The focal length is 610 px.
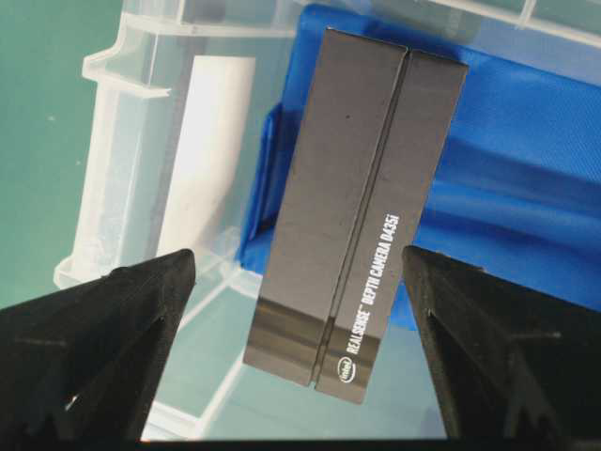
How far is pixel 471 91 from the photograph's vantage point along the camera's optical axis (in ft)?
0.923

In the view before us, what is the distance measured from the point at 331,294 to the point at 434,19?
10.6cm

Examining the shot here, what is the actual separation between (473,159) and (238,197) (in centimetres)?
11.5

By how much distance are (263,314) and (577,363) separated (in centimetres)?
17.4

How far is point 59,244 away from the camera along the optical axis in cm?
38.6

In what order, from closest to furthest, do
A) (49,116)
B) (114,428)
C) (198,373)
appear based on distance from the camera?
(114,428) < (198,373) < (49,116)

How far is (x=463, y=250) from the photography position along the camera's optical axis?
313mm

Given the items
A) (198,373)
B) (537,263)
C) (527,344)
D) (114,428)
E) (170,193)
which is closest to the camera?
(527,344)

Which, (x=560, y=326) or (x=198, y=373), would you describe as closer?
(x=560, y=326)

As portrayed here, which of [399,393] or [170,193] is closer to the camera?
[170,193]

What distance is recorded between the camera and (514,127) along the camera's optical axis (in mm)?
283

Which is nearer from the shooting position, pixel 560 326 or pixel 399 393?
pixel 560 326

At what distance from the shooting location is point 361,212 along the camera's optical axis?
0.228 metres

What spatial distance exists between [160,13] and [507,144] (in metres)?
0.177

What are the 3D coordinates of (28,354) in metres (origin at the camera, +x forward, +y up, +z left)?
(0.083, -0.017, 0.037)

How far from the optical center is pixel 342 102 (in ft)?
0.711

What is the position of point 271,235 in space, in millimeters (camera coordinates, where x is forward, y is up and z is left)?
(317, -1, 13)

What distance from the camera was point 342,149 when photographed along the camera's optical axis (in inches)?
8.75

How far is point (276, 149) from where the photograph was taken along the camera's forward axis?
29.6 cm

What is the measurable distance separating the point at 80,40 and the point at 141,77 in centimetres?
16.2

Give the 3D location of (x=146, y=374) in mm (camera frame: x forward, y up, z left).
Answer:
(129, -30, 32)

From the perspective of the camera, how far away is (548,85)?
27.0 centimetres

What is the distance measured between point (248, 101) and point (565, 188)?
154 mm
